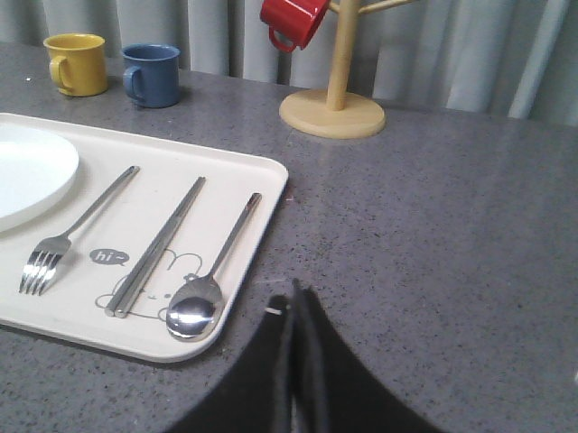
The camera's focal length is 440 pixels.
[request] Depth-wise, which is further back, the spot at [476, 32] or the spot at [94, 409]?
[reply] Checking the spot at [476, 32] against the spot at [94, 409], the farther from the camera turns out to be the spot at [476, 32].
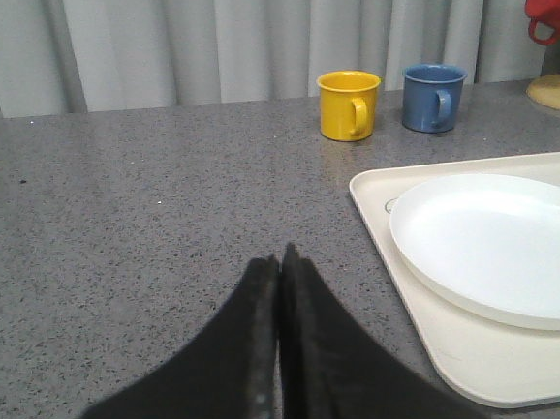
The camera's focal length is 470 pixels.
[request] Depth-wise, which is further back, the spot at [430, 199] or the spot at [426, 66]?
[reply] Checking the spot at [430, 199] against the spot at [426, 66], the farther from the camera turns out to be the spot at [426, 66].
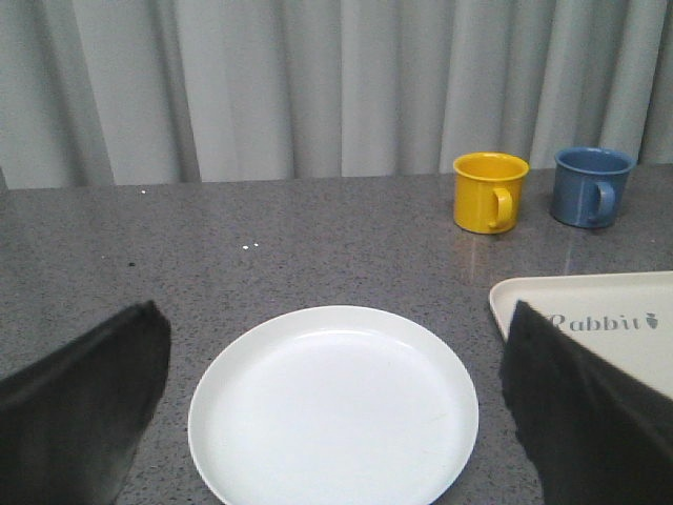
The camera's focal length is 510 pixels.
[request] Depth-wise, which is further back, the spot at [339, 388] or the spot at [284, 225]?
[reply] Checking the spot at [339, 388] against the spot at [284, 225], the farther from the camera turns out to be the spot at [284, 225].
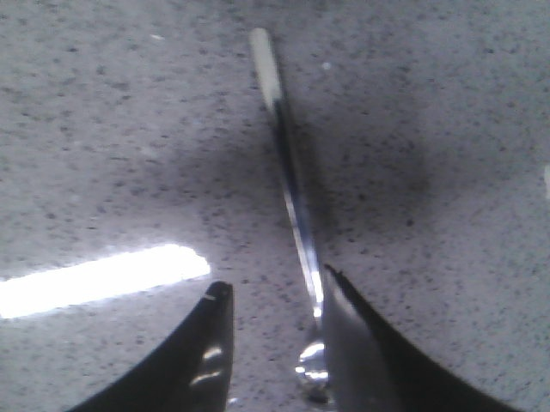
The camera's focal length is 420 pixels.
[request] Depth-wise, which is further back, the spot at [289, 65] or the spot at [333, 308]?
[reply] Checking the spot at [289, 65] against the spot at [333, 308], the farther from the camera turns out to be the spot at [289, 65].
